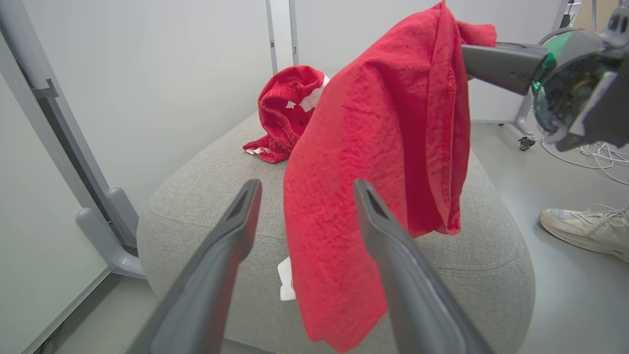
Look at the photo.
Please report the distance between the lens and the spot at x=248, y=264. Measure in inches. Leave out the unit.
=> 11.3
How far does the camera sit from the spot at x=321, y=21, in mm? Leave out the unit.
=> 1275
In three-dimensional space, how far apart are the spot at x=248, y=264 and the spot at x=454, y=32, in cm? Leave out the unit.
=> 29.9
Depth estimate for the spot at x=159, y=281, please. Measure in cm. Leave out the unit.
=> 35.4
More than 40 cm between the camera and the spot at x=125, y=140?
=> Yes.
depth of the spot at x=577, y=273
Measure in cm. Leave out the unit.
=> 55.9
